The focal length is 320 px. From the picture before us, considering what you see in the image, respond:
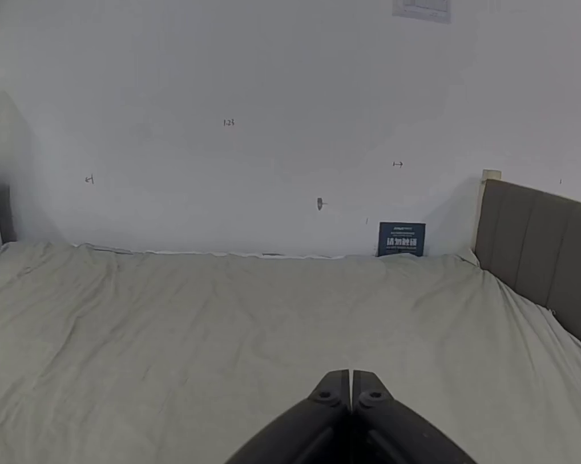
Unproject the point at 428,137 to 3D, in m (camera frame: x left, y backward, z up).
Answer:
(-0.488, -1.057, 0.348)

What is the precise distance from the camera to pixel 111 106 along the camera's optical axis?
3.752 feet

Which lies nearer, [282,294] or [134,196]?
[282,294]

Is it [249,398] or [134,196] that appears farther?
[134,196]

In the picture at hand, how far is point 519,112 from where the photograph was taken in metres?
0.981

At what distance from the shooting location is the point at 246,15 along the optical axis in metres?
1.012

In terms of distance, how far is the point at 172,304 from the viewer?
0.763 metres

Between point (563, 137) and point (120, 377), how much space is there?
1.636 m

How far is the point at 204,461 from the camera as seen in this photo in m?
0.353

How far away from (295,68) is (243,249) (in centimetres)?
68.6

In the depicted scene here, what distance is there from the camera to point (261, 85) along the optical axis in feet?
3.531

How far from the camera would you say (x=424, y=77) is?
39.59 inches

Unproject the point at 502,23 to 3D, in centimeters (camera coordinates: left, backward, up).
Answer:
(-77.9, -89.8, 83.5)

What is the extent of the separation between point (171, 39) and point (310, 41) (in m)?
0.530

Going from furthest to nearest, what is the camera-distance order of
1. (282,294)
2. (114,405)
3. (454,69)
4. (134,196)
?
(134,196) → (454,69) → (282,294) → (114,405)

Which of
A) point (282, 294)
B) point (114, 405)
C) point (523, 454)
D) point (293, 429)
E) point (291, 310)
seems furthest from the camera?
point (282, 294)

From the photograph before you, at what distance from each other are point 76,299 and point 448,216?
1.254 meters

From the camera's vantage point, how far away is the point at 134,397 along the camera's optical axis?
0.454 m

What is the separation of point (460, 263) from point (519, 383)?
0.630m

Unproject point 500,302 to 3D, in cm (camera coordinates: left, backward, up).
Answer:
(-50.8, -66.7, -17.8)

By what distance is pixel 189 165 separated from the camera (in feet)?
3.845

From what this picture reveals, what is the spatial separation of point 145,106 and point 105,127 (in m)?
0.208

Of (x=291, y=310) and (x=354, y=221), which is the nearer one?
(x=291, y=310)
